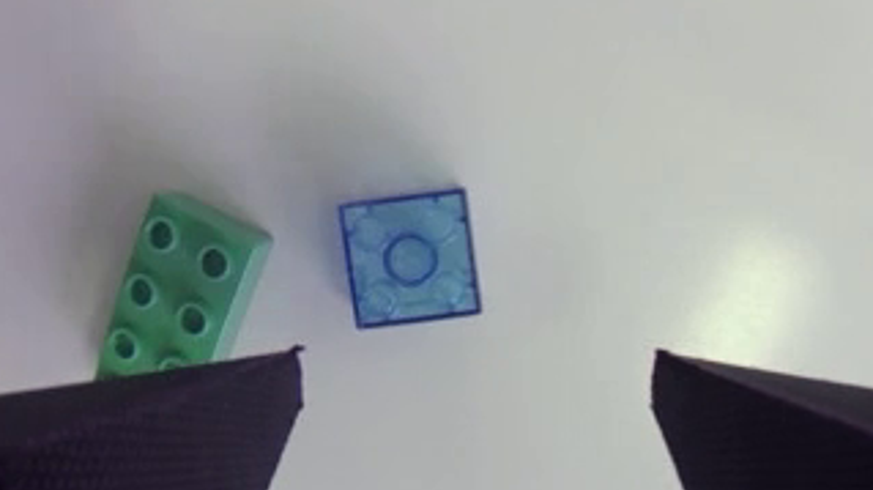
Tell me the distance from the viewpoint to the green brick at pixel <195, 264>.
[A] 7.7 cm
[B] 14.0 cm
B
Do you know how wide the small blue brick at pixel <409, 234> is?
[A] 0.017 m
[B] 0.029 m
B
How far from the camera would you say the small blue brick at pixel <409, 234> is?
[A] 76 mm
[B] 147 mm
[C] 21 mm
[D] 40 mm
B
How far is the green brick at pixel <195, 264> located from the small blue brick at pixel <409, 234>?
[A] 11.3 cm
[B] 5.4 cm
B
